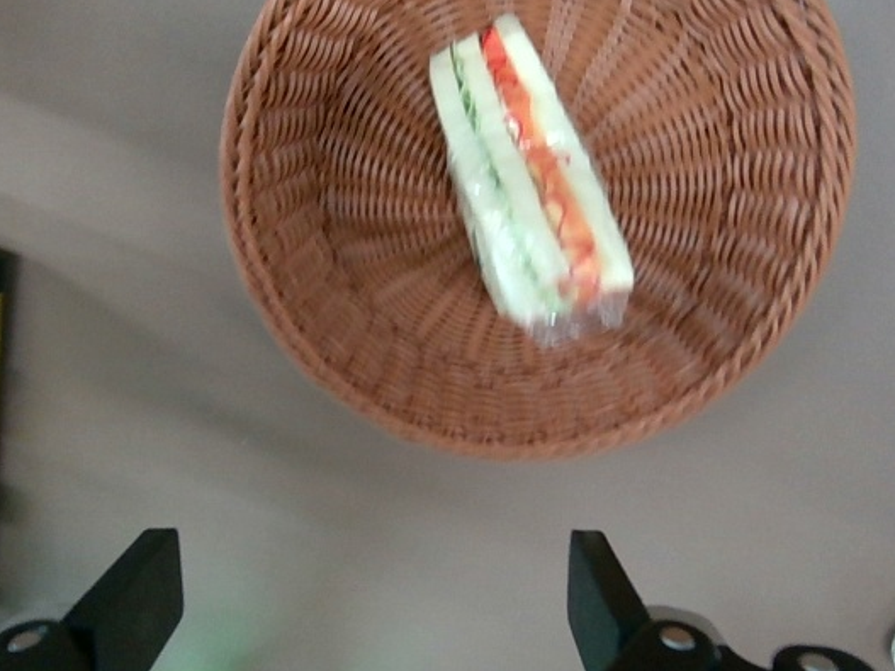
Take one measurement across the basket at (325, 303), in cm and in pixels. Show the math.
Actual size ≈ 29.2 cm
Edges: (221, 185), (849, 185)
Apparent size = 849 − 221 = 628 px
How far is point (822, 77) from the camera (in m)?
0.28
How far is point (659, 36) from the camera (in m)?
0.31
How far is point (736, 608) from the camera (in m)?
0.49
